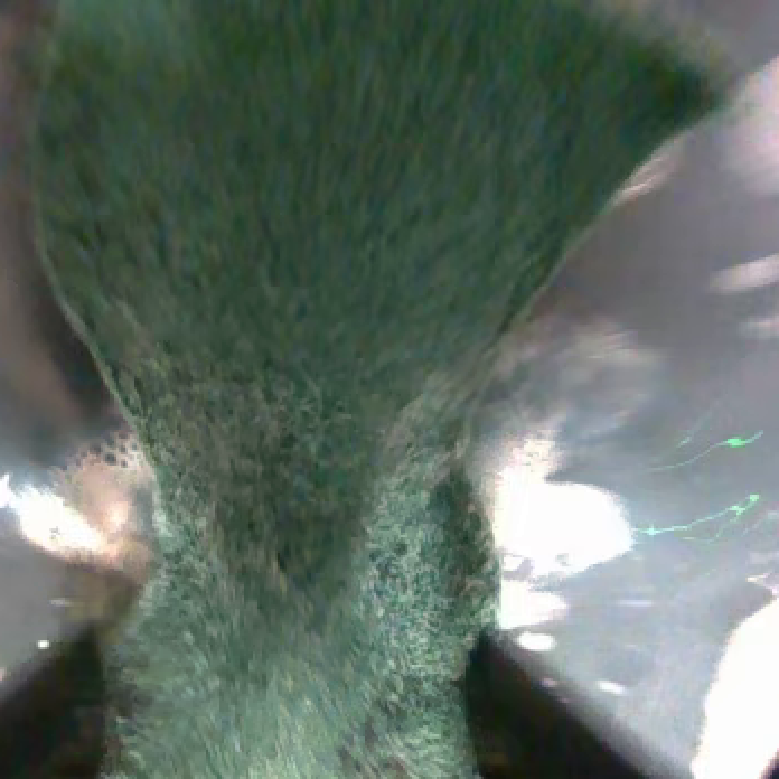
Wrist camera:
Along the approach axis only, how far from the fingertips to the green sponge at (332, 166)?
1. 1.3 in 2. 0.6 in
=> 2.
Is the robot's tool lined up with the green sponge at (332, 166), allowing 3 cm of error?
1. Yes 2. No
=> 2.
